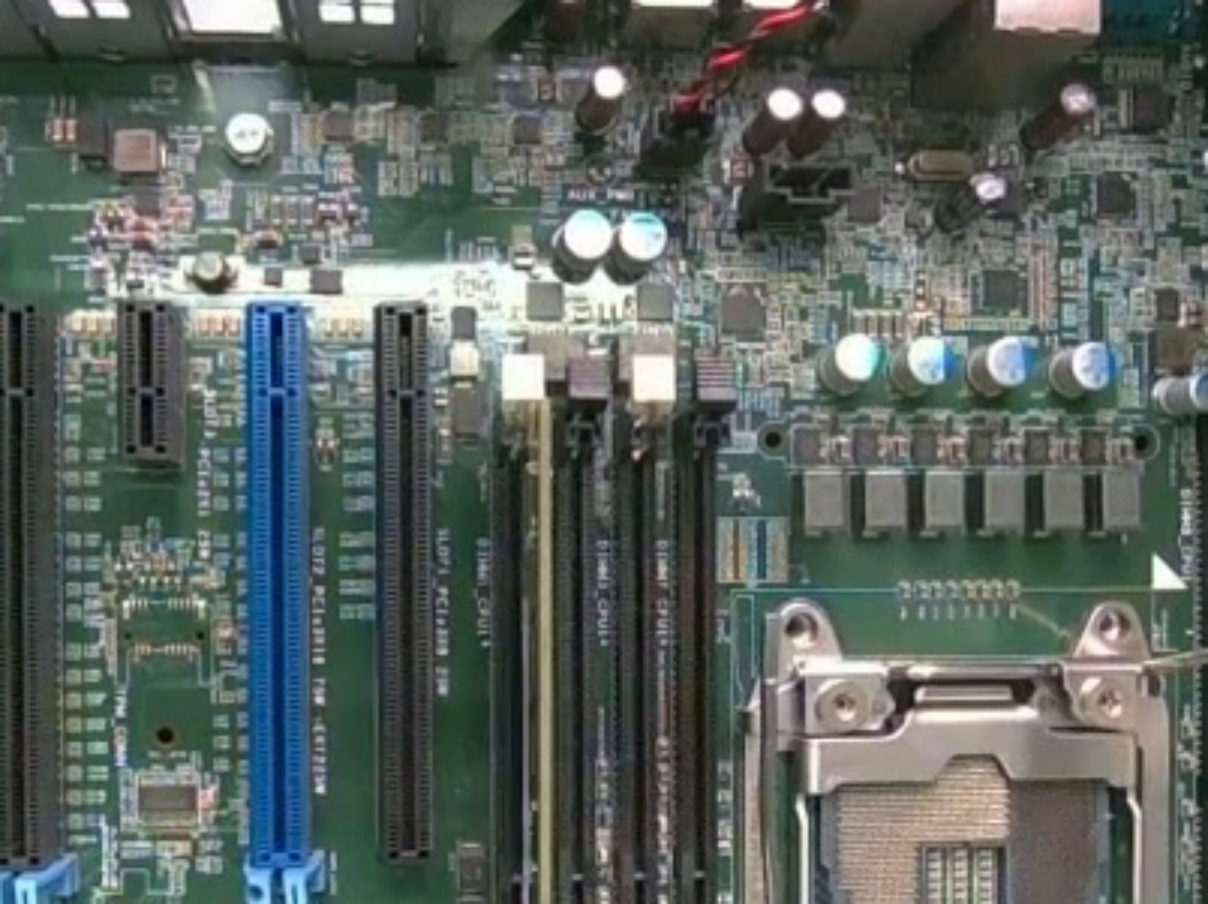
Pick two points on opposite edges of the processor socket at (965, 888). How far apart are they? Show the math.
True size: about 7.1 cm
Edge pixels: (769, 896), (1169, 880)
Size in pixels = sqrt((1169 - 769)^2 + (896 - 880)^2) = 400 px
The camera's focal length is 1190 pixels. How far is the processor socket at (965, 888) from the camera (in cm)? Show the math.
Depth = focal length * true size / size in pixels = 1190 * 7.1 / 400 = 21.1 cm
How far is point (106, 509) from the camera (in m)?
0.195
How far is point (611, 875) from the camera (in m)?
0.198
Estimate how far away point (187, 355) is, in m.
0.195
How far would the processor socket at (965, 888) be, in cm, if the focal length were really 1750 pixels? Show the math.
Depth = focal length * true size / size in pixels = 1750 * 7.1 / 400 = 31.1 cm
